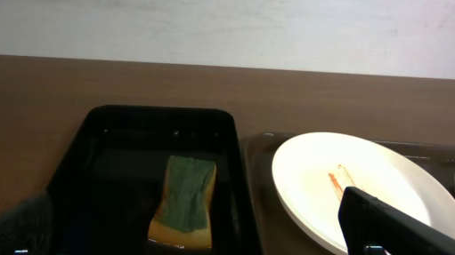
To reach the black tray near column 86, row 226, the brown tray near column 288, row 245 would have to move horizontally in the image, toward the left.
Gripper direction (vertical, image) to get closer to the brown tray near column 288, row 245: down.
